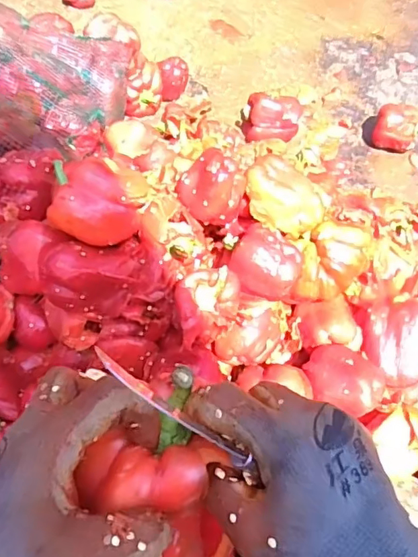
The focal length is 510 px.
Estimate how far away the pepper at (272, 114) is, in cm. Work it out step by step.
Opposite edges: (244, 119), (299, 119)
Physical size: about 10.8 cm
Size in pixels = 299 - 244 = 55 px
Distance = focal length * physical size / size in pixels = 510 * 10.8 / 55 = 100.1 cm
